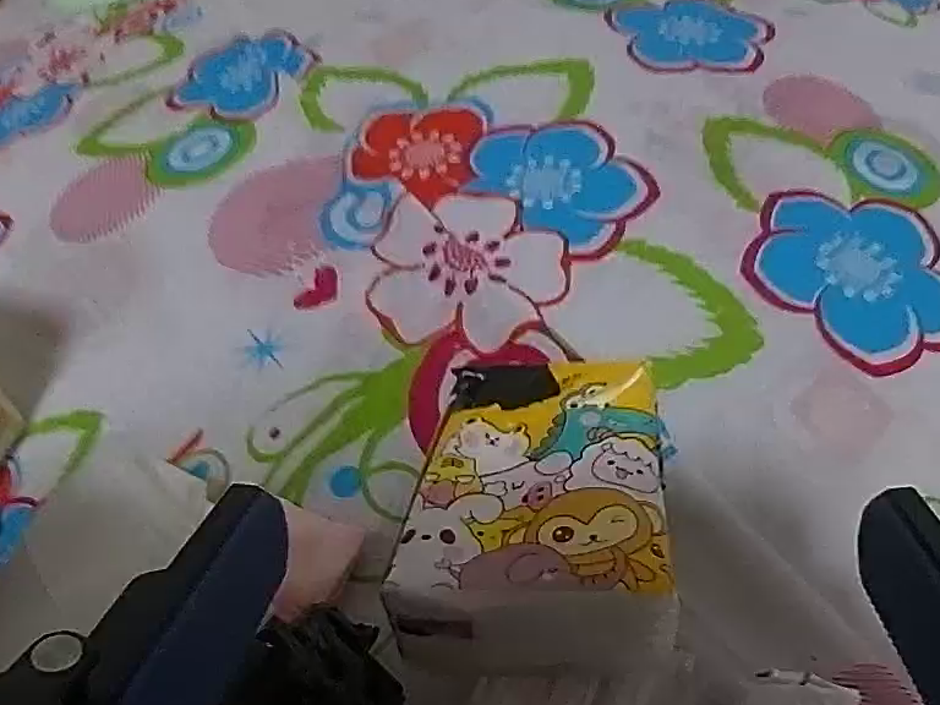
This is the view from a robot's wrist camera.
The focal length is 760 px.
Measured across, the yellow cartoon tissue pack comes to 4.8 centimetres.
